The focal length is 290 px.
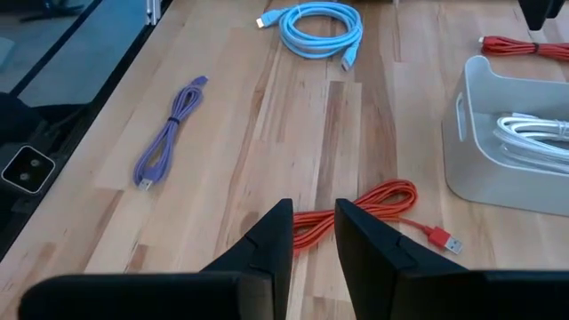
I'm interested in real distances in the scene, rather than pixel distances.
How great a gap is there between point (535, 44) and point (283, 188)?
0.41m

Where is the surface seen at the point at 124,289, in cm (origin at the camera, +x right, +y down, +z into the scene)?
(-2.0, 1.6, 3.5)

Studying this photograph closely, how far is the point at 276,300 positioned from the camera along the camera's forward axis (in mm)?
65

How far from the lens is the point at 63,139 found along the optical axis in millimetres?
365

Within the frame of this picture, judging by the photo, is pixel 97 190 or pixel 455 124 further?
pixel 97 190

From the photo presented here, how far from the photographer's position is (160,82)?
0.42 metres

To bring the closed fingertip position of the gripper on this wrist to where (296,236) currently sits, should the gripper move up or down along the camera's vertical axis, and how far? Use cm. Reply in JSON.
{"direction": "down", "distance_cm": 5.5}

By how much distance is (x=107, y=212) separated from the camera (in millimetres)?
319

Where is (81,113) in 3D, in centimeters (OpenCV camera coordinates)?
(-28.8, -6.5, 39.5)

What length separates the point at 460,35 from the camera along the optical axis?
44.1 centimetres

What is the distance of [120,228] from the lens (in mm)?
308

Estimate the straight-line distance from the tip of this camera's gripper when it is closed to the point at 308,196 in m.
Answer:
0.21

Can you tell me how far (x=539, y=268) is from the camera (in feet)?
0.90

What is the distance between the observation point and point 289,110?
38.1cm

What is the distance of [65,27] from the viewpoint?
6.706 ft

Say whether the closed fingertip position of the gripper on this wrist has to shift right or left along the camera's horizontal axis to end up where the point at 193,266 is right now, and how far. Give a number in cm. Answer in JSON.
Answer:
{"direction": "left", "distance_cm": 10.5}

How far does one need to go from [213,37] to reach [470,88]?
0.38 m

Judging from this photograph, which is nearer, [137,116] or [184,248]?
[184,248]

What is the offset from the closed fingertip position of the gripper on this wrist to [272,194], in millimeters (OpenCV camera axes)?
(-29, 19, 210)

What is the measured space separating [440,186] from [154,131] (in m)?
0.35

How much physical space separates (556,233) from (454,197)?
94mm

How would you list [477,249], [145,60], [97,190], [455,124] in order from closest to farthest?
[477,249], [455,124], [97,190], [145,60]

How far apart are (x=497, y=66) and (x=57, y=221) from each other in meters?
0.59

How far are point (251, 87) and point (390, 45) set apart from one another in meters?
0.22

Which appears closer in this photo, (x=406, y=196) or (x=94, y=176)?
(x=406, y=196)

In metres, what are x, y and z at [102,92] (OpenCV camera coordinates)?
(-0.275, -0.101, 0.421)

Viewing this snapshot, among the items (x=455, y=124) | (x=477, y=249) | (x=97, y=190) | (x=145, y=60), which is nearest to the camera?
(x=477, y=249)
